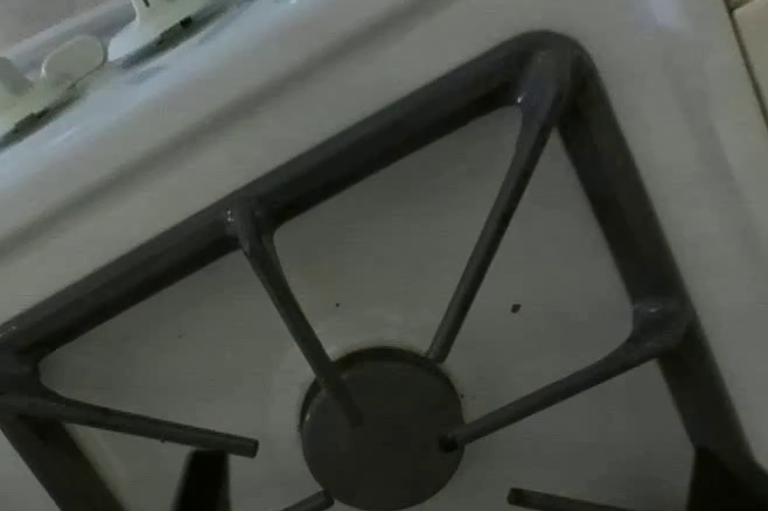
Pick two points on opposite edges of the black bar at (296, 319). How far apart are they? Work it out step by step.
Actual span ≈ 9.2 cm
Edge pixels: (237, 206), (351, 423)
Span in pixels = √((351 − 237)² + (423 − 206)²) = 245 px
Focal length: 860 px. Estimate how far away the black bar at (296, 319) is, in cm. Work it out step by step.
Depth = focal length × actual span ÷ span in pixels = 860 × 9.2 ÷ 245 = 32.3 cm
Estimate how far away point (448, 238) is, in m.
0.332
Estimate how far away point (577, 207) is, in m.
0.328
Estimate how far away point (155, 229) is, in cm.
31.6
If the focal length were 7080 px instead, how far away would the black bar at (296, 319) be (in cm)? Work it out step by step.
Depth = focal length × actual span ÷ span in pixels = 7080 × 9.2 ÷ 245 = 265.9 cm
